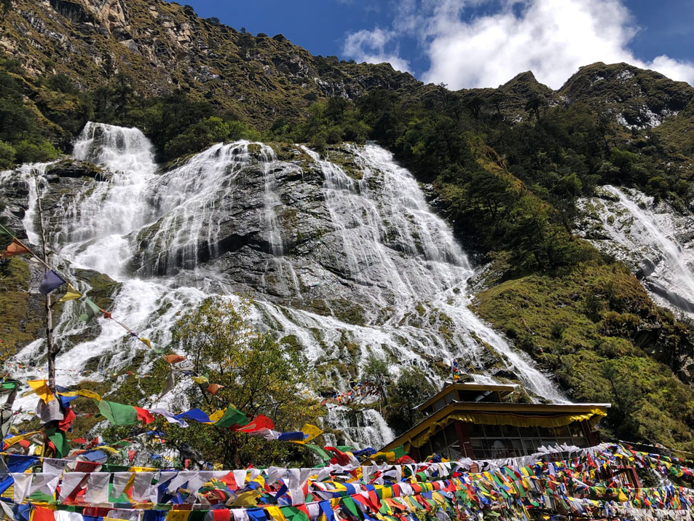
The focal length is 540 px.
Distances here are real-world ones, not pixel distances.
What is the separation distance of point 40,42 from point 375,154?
49.0 metres

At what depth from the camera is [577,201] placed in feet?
172

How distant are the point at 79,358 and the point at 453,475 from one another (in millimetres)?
20661

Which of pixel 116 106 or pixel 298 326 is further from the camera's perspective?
pixel 116 106

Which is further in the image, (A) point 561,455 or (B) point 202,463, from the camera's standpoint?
(A) point 561,455

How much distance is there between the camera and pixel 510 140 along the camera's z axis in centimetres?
6013

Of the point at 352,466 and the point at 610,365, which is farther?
the point at 610,365

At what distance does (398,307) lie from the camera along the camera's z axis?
3560 cm

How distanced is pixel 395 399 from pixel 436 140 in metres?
34.0

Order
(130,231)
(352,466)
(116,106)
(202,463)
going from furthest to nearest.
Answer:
(116,106) → (130,231) → (202,463) → (352,466)

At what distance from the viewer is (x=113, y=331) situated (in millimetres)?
28126

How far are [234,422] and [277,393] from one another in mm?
8053

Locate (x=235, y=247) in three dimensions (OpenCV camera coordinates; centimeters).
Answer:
(-791, -92, 3861)

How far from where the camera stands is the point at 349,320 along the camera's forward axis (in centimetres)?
3356

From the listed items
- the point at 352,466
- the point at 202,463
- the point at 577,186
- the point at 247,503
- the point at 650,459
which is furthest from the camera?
the point at 577,186

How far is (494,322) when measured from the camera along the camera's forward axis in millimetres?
32873

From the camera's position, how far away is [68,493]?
18.6ft

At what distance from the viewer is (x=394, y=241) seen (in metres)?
41.4

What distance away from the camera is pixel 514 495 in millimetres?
11825

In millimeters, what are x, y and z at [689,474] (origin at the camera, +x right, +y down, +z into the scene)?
(11068, 6905, 16678)

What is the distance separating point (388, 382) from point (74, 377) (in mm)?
13720

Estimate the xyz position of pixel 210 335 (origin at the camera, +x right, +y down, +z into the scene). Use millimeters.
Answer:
(-4032, 2232, 16036)

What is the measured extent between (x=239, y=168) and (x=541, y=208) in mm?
26192
